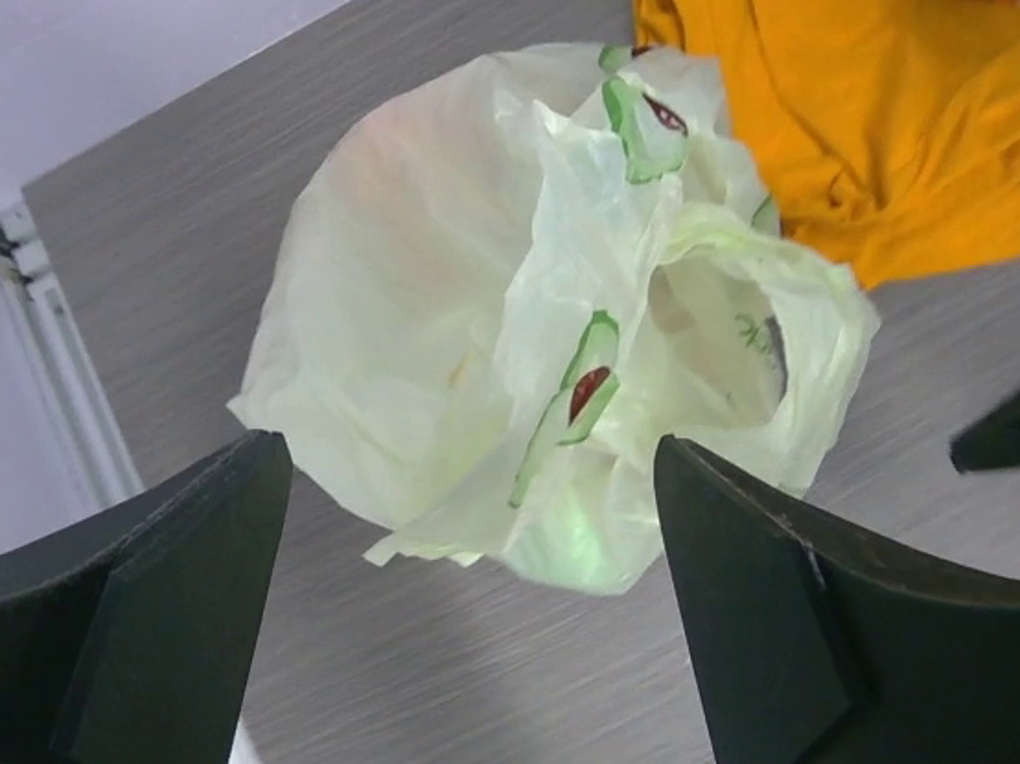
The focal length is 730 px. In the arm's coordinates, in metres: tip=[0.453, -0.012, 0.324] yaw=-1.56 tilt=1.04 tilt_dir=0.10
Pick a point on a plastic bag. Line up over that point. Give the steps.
Plastic bag: at (540, 278)
Spot straight below the gripper: (490, 450)
Offset right in the picture: about 0.013 m
Offset up in the picture: about 0.044 m
Picture right, in the arm's axes = (cos(yaw), sin(yaw)) = (cos(-1.56), sin(-1.56)) = (0.011, -1.000)
Picture up, in the arm's axes = (-sin(yaw), cos(yaw)) = (1.000, 0.011)
Move = offset right * picture right + offset up * picture up = 0.013 * (0.011, -1.000) + 0.044 * (1.000, 0.011) = (0.044, -0.013) m
New position = tip + move = (0.453, -0.012) + (0.044, -0.013) = (0.497, -0.025) m
Distance to move = sqrt(0.044^2 + (-0.013)^2) = 0.046 m
Lined up before moving (within 0.02 m)? 0.046 >= 0.02, so no
